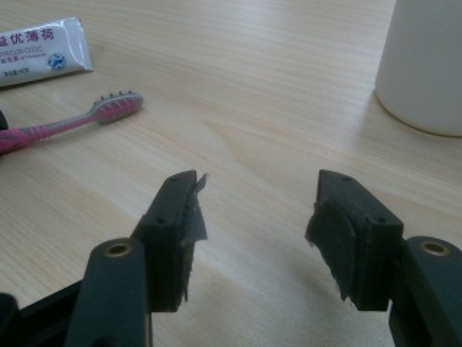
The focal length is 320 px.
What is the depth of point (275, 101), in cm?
18.9
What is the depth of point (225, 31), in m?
0.26
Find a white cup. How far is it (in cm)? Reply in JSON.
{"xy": [455, 78], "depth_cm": 13.3}
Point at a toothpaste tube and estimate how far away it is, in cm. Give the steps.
Pixel: (26, 54)
Opposite edges: (14, 30), (24, 82)
Size in pixels = √((24 - 14)² + (82 - 30)²) = 53 px
Actual size ≈ 3.7 cm
Depth = focal length × actual size / size in pixels = 320 × 3.7 / 53 = 22.3 cm
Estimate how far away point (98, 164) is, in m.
0.17
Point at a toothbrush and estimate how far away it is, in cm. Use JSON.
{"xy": [0, 142], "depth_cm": 17.4}
